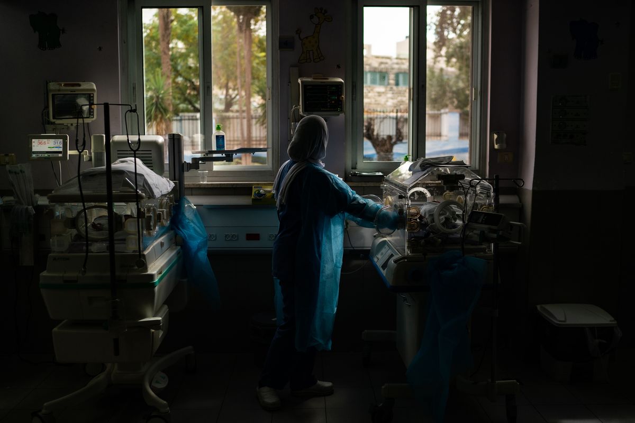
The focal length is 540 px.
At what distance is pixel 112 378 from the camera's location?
2.66 meters

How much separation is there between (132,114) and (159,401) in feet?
6.21

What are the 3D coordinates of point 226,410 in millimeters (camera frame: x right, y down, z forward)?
(-451, 989, 2701)

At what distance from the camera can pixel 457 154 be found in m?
3.70

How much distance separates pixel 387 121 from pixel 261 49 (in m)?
0.97

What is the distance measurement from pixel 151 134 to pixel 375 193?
1.54m

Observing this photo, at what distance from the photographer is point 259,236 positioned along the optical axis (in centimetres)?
326

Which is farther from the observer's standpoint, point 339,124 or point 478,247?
point 339,124

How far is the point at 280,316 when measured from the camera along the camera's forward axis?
111 inches

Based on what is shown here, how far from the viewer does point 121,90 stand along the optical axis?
3.42m

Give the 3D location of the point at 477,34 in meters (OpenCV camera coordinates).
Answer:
(1.05, -1.17, 3.58)

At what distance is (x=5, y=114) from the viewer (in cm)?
331

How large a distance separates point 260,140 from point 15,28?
161cm

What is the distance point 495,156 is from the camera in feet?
11.3

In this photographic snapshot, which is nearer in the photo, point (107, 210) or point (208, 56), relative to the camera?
point (107, 210)

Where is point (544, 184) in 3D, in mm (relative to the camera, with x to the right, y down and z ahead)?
(1335, -157, 3203)

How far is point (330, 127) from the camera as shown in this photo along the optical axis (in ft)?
11.3

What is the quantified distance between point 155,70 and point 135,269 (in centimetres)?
174

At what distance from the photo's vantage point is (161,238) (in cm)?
263

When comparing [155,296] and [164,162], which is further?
[164,162]

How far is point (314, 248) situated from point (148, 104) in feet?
5.72
